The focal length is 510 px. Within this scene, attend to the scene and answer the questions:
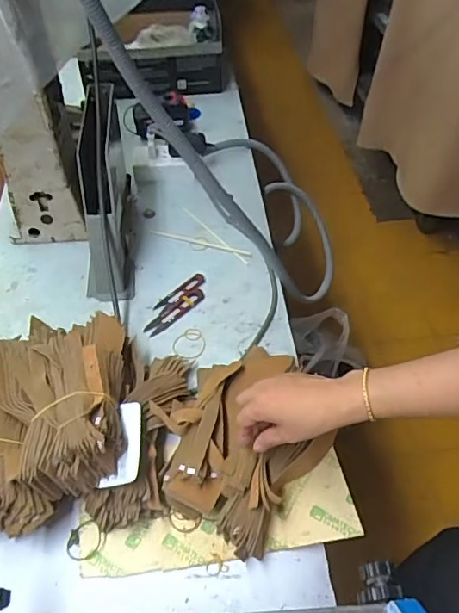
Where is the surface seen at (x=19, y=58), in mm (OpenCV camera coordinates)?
(-271, -316, 666)

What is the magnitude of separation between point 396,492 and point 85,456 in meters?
1.124

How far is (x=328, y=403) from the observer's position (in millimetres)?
477

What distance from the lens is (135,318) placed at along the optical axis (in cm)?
78.2

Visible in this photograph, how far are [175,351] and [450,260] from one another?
153.2cm

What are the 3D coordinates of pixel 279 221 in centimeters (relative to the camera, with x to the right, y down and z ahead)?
(10.0, -17.0, 106.4)

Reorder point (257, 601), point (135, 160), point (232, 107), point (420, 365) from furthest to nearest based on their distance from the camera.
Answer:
point (232, 107), point (135, 160), point (257, 601), point (420, 365)

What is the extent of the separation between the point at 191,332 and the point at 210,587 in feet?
1.161

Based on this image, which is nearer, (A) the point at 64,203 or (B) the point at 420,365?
(B) the point at 420,365

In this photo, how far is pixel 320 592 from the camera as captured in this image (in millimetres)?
532

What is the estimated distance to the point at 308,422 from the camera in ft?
1.589

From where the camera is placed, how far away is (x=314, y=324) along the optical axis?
55.84 inches

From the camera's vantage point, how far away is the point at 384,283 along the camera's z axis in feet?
5.977

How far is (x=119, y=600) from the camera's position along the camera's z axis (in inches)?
20.10

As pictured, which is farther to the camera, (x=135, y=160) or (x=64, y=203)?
(x=135, y=160)

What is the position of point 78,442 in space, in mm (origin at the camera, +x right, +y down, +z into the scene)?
(-153, 138, 500)

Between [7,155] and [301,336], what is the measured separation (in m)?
0.887

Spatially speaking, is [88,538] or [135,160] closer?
[88,538]

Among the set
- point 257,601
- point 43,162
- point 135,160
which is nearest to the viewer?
point 257,601

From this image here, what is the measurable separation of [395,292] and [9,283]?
1.354 metres

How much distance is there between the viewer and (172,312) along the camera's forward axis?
2.568ft

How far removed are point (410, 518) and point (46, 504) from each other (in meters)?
1.150

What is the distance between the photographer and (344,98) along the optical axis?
2.495 meters
